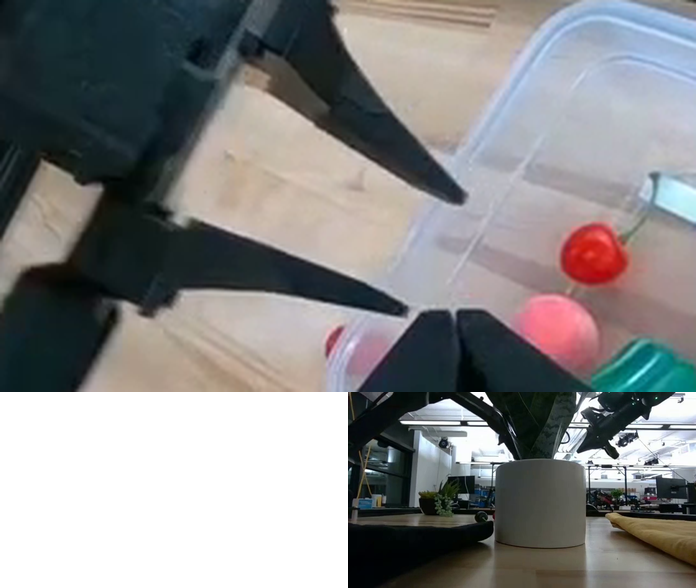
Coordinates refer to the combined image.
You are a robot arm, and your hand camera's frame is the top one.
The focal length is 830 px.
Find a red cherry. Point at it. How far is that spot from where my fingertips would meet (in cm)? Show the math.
Where the fingertips would meet: at (464, 342), depth ≈ 10.9 cm
Red cherry: at (592, 253), depth ≈ 31.6 cm
Forward = object depth - fingertip depth = 31.6 - 10.9 = 20.7 cm
Right of the fingertips ≈ 6.9 cm
Down from the fingertips ≈ 0.1 cm
Total distance = sqrt(forward^2 + right^2 + down^2) = sqrt(20.7^2 + 6.9^2 + 0.1^2) = 21.8 cm
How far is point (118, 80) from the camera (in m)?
0.19
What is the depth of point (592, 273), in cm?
31.7
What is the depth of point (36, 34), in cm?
18.0
